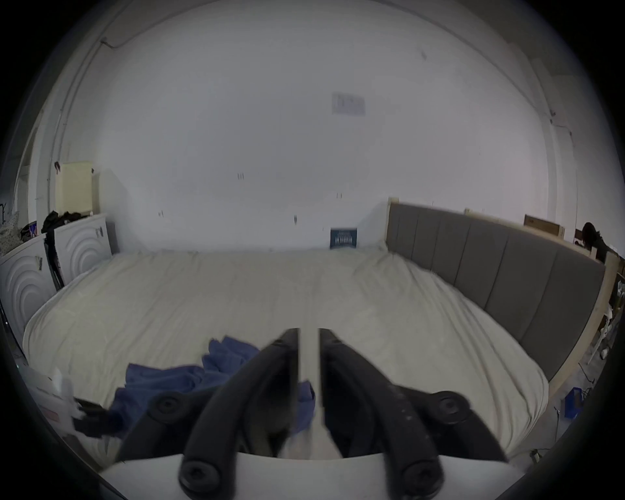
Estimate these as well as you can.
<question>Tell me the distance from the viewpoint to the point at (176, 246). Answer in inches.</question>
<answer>42.6</answer>
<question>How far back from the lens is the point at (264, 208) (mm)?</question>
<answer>1086</answer>
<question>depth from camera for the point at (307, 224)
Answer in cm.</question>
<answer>114.0</answer>
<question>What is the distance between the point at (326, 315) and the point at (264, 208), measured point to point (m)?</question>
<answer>0.808</answer>
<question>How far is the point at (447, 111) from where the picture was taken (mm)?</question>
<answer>958</answer>
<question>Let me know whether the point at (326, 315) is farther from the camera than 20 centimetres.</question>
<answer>Yes</answer>
